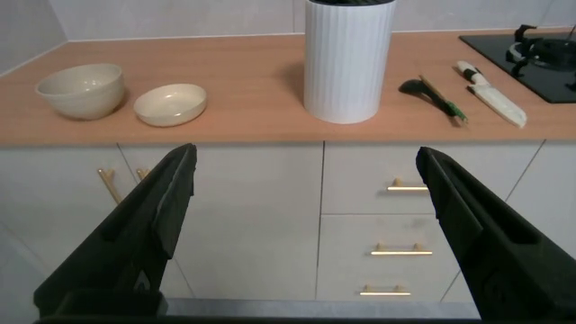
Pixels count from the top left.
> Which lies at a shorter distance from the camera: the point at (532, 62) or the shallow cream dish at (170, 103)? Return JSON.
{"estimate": "shallow cream dish at (170, 103)"}
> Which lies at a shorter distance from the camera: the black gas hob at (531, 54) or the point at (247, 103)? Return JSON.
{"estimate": "point at (247, 103)"}
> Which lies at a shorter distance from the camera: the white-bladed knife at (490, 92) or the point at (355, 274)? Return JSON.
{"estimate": "white-bladed knife at (490, 92)"}
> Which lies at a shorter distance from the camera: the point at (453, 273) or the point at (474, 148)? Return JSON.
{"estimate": "point at (474, 148)"}
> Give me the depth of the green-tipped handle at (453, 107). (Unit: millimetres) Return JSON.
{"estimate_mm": 520}
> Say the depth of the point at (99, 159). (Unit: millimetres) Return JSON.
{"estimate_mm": 566}
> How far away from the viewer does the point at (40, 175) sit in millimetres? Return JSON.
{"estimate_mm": 604}
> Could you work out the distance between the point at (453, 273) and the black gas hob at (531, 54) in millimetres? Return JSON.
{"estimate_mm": 585}
